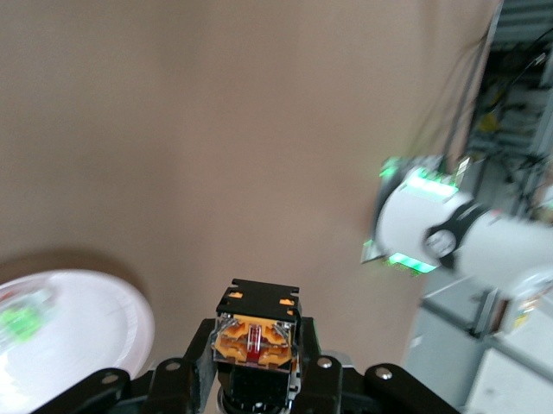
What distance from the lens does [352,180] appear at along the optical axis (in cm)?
51.8

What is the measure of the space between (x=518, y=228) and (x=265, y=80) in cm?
41.5

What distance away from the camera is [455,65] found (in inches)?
22.80

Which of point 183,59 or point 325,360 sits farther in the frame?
point 183,59

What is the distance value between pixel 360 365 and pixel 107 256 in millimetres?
603

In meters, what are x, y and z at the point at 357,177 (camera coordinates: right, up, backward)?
(0.121, 0.052, -0.520)

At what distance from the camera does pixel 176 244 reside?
0.376 metres

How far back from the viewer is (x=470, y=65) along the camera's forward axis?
60.6 cm

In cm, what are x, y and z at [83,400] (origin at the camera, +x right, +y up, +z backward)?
(-5.7, -5.5, -9.7)

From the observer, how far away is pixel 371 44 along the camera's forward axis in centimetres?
44.9

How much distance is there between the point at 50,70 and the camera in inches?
10.38

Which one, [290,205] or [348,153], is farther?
[348,153]

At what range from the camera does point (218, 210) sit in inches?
15.51

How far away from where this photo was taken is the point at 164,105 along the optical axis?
1.056 feet

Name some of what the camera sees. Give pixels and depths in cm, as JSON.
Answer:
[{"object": "orange switch", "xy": [257, 322], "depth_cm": 13.5}, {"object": "pink plate", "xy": [79, 331], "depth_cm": 34.1}]

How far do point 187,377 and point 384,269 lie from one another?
0.600 m

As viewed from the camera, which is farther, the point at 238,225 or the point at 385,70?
the point at 385,70

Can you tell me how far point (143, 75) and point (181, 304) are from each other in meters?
0.258
